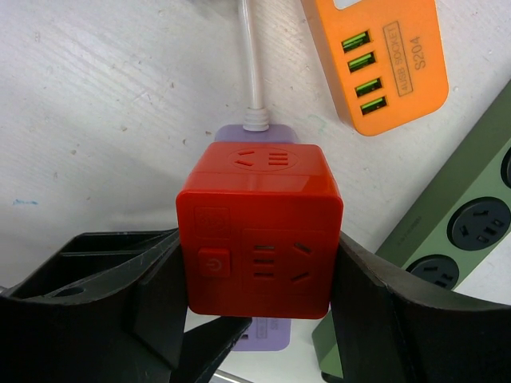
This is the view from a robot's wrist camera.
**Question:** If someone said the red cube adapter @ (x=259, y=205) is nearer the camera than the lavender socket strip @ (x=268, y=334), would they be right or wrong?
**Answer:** Right.

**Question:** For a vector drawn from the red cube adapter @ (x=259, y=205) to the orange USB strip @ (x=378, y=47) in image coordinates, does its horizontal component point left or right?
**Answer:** Right.

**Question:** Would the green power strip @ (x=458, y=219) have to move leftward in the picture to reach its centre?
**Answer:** Yes.

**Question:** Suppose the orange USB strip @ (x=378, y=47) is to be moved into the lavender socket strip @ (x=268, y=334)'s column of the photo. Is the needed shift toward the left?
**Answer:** Yes.

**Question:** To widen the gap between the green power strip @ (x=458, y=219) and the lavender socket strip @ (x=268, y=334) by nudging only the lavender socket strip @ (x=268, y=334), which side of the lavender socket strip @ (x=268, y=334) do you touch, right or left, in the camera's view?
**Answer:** Right.

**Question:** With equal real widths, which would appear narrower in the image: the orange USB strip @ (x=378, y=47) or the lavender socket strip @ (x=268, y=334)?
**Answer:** The lavender socket strip.

